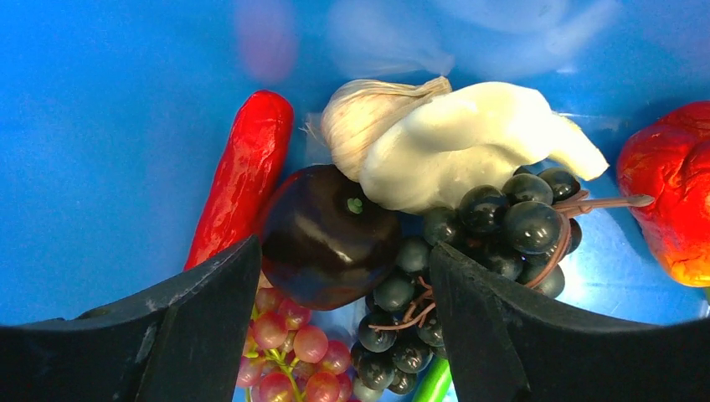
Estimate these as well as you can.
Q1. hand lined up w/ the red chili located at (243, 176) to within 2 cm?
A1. No

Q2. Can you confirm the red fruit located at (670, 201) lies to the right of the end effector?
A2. Yes

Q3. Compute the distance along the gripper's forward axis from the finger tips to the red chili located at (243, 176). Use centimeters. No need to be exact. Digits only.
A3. 4

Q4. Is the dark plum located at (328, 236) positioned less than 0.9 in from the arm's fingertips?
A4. Yes

